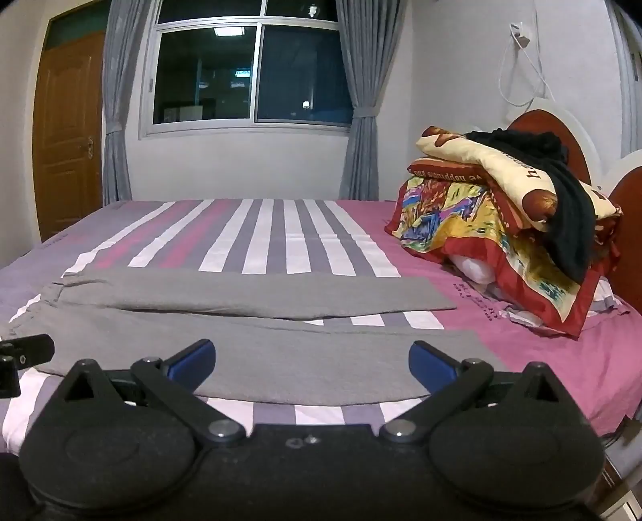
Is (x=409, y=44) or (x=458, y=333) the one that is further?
(x=409, y=44)

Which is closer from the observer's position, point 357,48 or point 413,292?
point 413,292

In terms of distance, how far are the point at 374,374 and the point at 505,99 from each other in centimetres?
144.3

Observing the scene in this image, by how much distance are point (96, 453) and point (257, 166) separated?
7.221 ft

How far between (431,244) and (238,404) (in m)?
0.678

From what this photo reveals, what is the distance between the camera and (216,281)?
57.6 centimetres

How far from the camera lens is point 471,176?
2.257 ft

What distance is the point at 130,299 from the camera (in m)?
0.453

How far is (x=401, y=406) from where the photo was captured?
1.066 feet

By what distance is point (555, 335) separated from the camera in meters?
0.456

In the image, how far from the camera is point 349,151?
207.9 centimetres

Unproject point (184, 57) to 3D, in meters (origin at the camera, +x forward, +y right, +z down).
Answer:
(1.664, -0.996, -1.638)

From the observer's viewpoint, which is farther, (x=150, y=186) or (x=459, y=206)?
(x=150, y=186)

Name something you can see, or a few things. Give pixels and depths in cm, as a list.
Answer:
- black garment (562,200): 45.5 cm

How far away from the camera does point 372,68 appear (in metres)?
1.823

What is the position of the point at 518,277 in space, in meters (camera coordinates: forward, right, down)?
(0.568, 0.466, 0.012)

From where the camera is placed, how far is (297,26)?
5.622 ft

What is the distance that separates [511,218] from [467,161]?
0.730 ft
